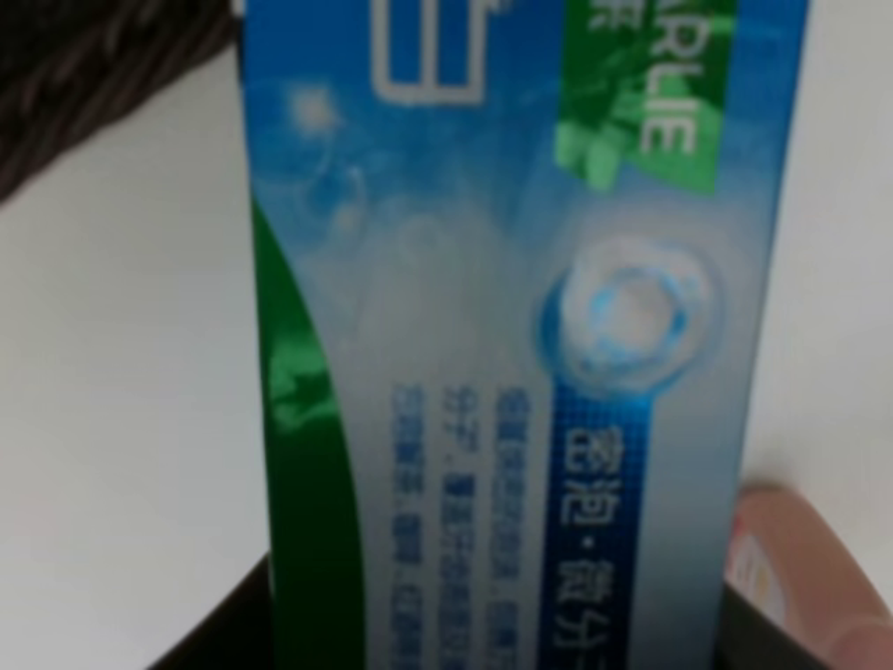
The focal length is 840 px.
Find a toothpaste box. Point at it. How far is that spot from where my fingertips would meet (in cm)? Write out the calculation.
Where the fingertips would meet: at (479, 547), depth ≈ 12.4 cm
Toothpaste box: at (516, 196), depth ≈ 7.4 cm
Ahead = object depth − fingertip depth = 7.4 − 12.4 = -5.0 cm
Right of the fingertips ≈ 0.2 cm
Down from the fingertips ≈ -4.3 cm
Distance = √(ahead² + right² + down²) = √((-5.0)² + 0.2² + (-4.3)²) = 6.6 cm
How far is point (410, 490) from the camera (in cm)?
8.1
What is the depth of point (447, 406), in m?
0.08
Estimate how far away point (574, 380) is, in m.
0.08
